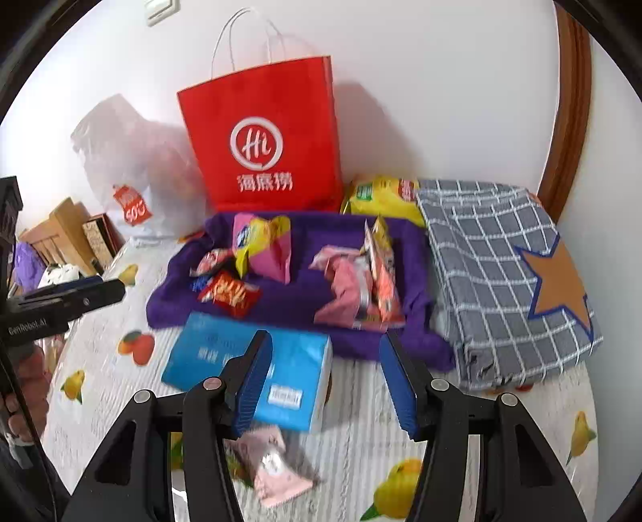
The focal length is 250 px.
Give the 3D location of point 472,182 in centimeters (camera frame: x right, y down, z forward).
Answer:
(25.9, -16.0, 36.3)

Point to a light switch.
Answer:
(160,10)

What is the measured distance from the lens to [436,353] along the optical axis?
0.23 m

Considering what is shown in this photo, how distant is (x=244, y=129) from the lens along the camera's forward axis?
0.30m

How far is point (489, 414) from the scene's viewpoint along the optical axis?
59mm

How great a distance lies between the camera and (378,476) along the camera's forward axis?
0.17 m

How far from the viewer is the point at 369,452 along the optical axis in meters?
0.18

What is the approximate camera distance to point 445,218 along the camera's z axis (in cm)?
31.6

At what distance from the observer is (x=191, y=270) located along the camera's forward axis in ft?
1.08

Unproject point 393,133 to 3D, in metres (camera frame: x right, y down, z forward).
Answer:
(0.122, -0.251, 0.384)

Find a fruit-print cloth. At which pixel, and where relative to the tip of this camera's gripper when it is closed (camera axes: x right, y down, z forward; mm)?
(353, 406), offset (26, 94, 88)

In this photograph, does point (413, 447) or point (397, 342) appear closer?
point (397, 342)

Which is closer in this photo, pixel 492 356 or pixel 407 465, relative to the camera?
pixel 407 465

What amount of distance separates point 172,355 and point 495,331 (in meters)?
0.34

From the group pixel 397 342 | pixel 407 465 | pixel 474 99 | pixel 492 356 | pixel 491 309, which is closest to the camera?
pixel 397 342

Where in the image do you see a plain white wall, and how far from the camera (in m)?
(421,80), 0.301 m

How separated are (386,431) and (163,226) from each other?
1.570 feet

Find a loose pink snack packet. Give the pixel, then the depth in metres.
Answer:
(273, 470), 0.161 metres

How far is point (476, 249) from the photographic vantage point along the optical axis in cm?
30.7

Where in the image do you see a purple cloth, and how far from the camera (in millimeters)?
(297, 309), 299 millimeters

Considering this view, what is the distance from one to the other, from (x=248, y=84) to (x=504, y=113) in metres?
0.44

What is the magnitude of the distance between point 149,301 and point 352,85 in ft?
1.53
